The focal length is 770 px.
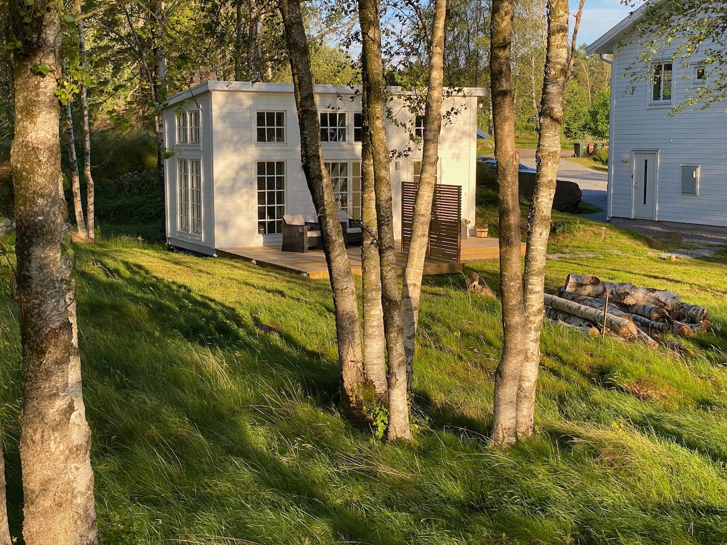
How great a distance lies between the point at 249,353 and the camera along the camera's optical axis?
7211 mm

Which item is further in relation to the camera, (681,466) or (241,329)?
(241,329)

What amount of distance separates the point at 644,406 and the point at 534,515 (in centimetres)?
210

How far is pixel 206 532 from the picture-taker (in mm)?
3885

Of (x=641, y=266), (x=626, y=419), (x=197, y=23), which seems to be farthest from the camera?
(x=641, y=266)

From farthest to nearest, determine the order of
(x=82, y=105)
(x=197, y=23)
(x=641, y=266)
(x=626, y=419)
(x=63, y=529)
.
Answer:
1. (x=82, y=105)
2. (x=641, y=266)
3. (x=197, y=23)
4. (x=626, y=419)
5. (x=63, y=529)

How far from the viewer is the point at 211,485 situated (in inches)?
175

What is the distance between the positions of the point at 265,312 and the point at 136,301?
1637 mm

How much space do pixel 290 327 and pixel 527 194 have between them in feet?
59.0

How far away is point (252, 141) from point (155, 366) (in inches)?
394

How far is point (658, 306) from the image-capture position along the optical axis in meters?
9.62

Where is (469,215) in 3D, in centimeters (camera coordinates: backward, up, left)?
(-1773, 133, -245)

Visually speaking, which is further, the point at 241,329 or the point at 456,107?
the point at 456,107

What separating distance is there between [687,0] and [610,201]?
14322 mm

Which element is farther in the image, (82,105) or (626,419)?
(82,105)

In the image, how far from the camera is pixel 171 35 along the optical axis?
426 cm

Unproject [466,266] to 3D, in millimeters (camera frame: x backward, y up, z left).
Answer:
(-14773, 123, -1981)

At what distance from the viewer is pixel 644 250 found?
17812 millimetres

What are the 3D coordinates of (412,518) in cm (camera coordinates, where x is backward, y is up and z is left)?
(-406, -130, -26)

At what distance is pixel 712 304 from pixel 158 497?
8857 millimetres

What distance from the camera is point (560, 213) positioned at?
891 inches

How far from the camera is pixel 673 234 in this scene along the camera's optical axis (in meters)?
20.1

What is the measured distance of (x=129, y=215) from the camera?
26078 millimetres
